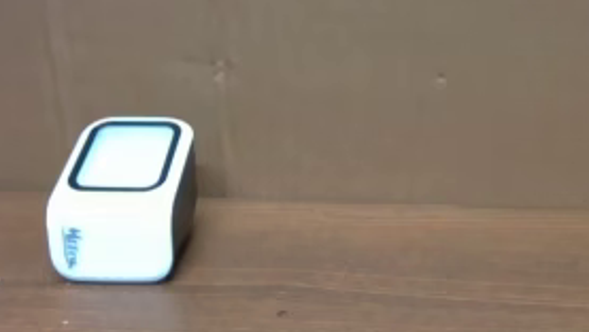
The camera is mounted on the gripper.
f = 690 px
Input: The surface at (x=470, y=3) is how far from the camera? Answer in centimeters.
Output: 56.8 cm
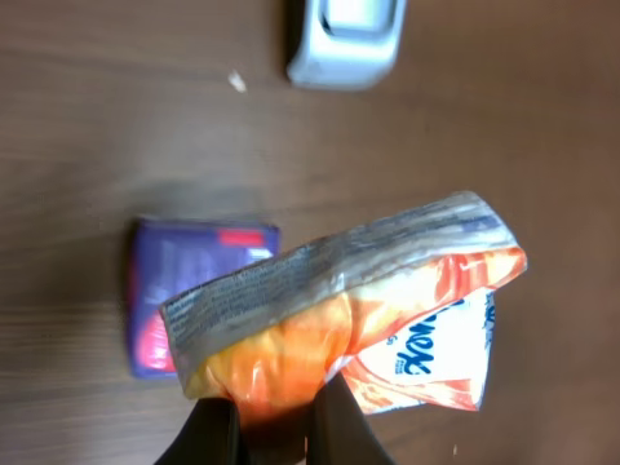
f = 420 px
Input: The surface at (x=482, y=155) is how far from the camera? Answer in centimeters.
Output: 52.0 cm
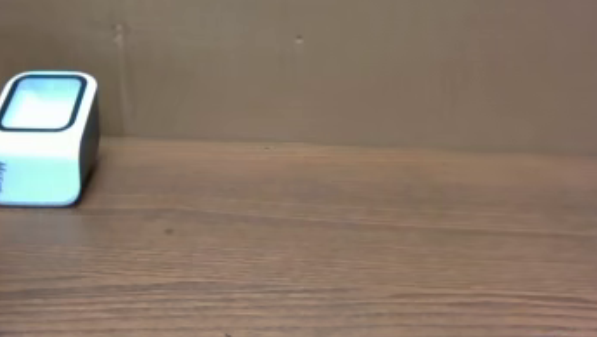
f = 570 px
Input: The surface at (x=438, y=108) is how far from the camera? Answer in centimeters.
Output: 63.0 cm
